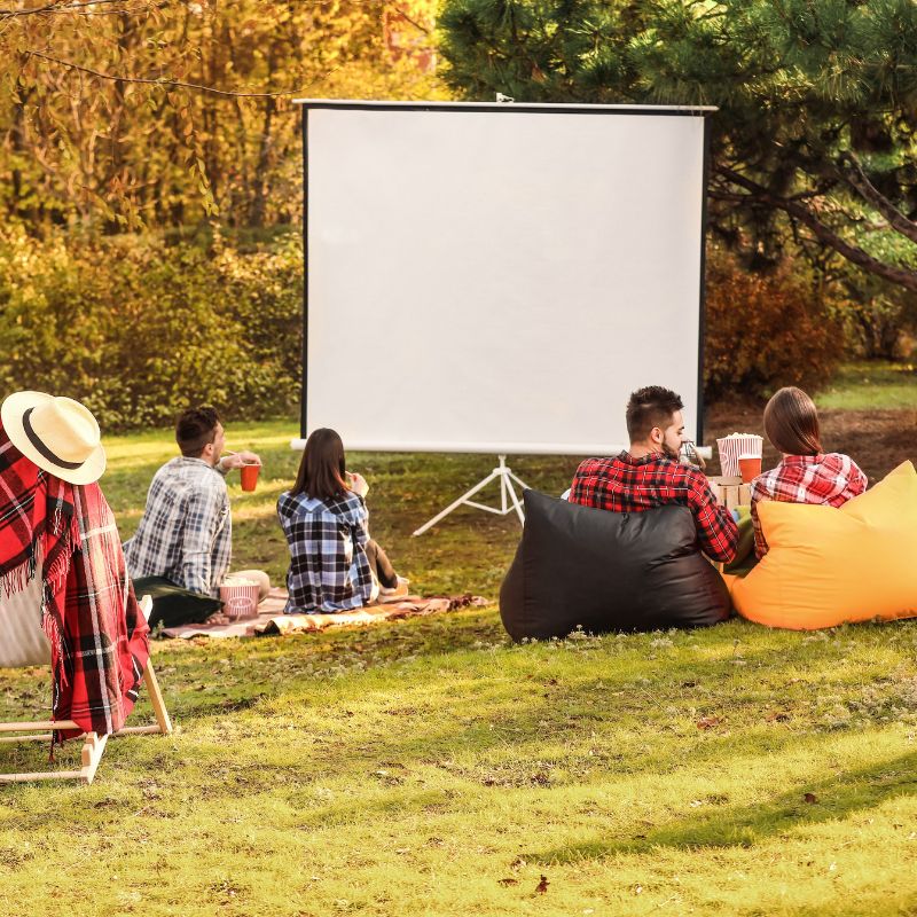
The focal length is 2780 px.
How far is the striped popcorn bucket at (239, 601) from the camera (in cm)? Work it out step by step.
Edges: (239, 577), (239, 620)
Real span ≈ 20.0 cm
Span in pixels = 620 - 577 = 43 px
Distance = focal length × real span / span in pixels = 2780 × 20.0 / 43 = 1293.0 cm
